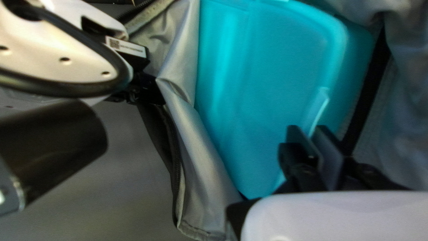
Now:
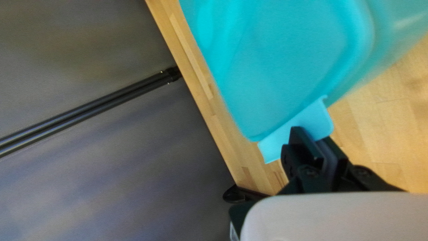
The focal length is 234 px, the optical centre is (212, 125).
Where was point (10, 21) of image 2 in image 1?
[53, 201]
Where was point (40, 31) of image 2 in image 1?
[84, 211]
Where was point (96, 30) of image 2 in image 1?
[145, 203]
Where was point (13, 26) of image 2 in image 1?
[55, 207]
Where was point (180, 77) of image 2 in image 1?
out of view
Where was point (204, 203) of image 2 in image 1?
out of view
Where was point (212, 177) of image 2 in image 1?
out of view
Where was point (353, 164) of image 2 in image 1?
on the gripper
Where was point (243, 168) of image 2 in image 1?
out of view
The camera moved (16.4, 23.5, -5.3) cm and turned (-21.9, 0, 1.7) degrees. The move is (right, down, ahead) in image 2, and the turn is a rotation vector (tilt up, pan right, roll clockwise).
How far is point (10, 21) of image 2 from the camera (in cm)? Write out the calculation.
Same point in image 1: (53, 201)
Lens distortion: small
With the camera's turn undone = (53, 201) rotated by (21.9, 0, -1.7) degrees = (62, 113)
Parallax in y = 113 − 21 = 92 px
Pixels from centre = 113 − 125 = -12 px
Depth = (focal length × move down − pixels from centre × move ahead) ÷ parallax = (234 × 23.5 − (-12) × (-5.3)) ÷ 92 = (5499 − 63.6) ÷ 92 = 5435.4 ÷ 92 = 59.1 cm
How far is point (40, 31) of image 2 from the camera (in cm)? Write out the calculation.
Same point in image 1: (84, 211)
Lens distortion: small
With the camera's turn undone = (84, 211) rotated by (21.9, 0, -1.7) degrees = (93, 121)
Parallax in y = 121 − 31 = 90 px
Pixels from centre = 121 − 125 = -4 px
Depth = (focal length × move down − pixels from centre × move ahead) ÷ parallax = (234 × 23.5 − (-4) × (-5.3)) ÷ 90 = (5499 − 21.2) ÷ 90 = 5477.8 ÷ 90 = 60.9 cm
